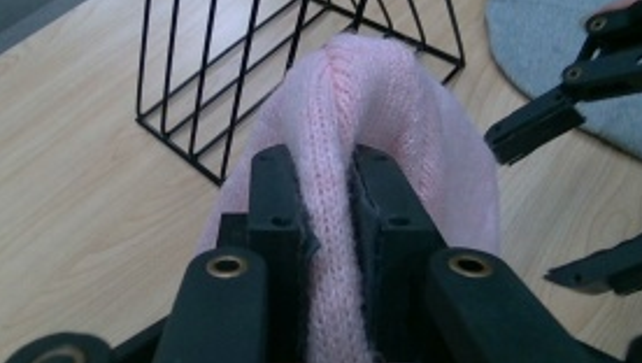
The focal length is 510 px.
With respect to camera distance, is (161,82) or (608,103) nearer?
(608,103)

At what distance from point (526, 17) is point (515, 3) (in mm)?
17

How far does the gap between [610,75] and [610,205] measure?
0.132 metres

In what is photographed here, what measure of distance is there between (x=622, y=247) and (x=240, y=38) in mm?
313

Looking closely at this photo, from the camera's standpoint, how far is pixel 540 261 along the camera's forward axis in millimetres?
294

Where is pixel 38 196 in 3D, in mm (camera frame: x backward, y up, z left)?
(-331, -11, 196)

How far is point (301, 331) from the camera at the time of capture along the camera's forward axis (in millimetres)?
85

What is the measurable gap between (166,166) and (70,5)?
4.512ft

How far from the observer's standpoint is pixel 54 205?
12.84 inches

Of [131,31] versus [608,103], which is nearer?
[608,103]

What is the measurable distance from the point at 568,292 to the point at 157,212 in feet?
0.796

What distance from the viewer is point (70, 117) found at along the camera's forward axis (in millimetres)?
372

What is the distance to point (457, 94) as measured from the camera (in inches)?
14.51

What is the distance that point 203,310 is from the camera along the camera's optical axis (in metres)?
0.063

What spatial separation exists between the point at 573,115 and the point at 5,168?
14.10 inches

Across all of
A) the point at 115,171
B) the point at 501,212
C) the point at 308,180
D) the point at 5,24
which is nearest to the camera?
the point at 308,180

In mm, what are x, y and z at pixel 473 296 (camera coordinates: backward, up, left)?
(-68, -15, -19)

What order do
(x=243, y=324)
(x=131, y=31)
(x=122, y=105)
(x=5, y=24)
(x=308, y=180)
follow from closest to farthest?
(x=243, y=324)
(x=308, y=180)
(x=122, y=105)
(x=131, y=31)
(x=5, y=24)

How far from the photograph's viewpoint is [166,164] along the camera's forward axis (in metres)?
0.342

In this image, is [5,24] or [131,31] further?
[5,24]

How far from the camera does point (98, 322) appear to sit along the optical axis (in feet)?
0.920

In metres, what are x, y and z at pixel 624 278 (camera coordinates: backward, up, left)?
(-0.193, -0.034, -0.107)

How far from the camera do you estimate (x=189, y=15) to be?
439mm
